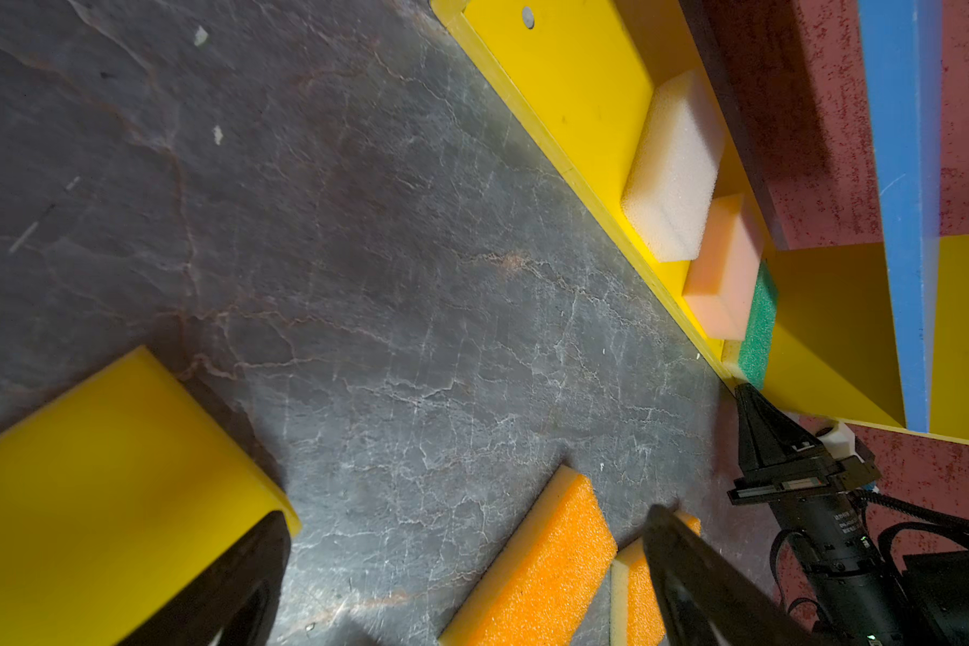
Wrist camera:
Turning the picture 90 degrees clockwise into portrait, which half would hold the orange sponge at pixel <637, 586>, the top or bottom?
bottom
To grab the orange sponge at pixel <637, 586>, should the gripper head left or right in the camera's view?
right
